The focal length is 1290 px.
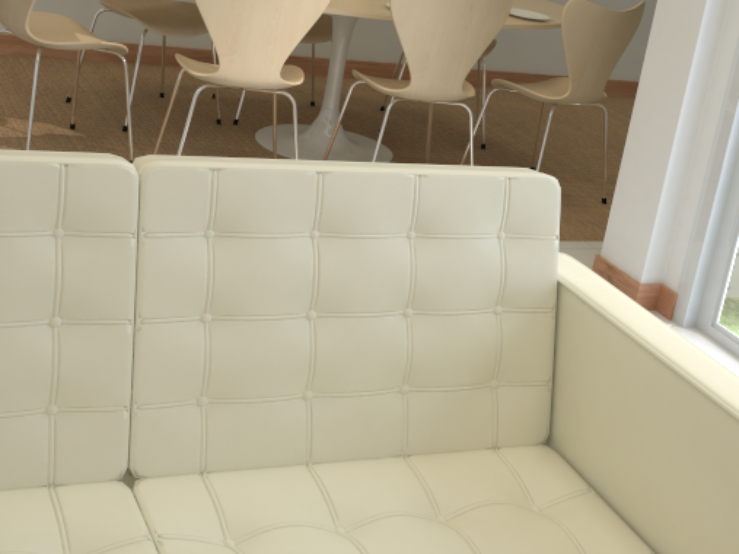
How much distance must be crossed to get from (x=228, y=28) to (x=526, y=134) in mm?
2440

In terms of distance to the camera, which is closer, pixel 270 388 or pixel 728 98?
pixel 270 388

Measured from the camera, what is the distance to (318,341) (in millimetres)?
2185

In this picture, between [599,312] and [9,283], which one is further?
[599,312]

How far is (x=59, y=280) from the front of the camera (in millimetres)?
1991

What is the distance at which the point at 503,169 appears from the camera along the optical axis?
2.35m

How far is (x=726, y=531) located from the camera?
196 centimetres

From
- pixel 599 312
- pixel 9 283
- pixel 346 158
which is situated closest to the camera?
pixel 9 283

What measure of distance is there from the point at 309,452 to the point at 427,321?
303 millimetres

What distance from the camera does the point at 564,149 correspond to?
639cm

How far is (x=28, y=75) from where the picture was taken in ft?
19.9

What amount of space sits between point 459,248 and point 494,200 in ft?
0.36

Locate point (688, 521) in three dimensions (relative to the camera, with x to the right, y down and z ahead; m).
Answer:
(0.50, 0.38, 2.05)

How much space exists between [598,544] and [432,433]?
351 mm

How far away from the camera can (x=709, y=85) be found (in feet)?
13.7

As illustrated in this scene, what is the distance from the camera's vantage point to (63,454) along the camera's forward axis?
6.66 feet

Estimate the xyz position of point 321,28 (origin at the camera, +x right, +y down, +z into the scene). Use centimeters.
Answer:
(-22, -115, 592)

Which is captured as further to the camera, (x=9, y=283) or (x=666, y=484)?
(x=666, y=484)

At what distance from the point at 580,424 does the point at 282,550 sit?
0.63 metres

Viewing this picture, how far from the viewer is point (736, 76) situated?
13.3 ft

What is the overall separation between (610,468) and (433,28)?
2796 millimetres

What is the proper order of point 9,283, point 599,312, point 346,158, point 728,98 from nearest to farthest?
point 9,283 < point 599,312 < point 728,98 < point 346,158

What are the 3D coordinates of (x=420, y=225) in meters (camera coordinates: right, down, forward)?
(0.09, -0.09, 2.25)
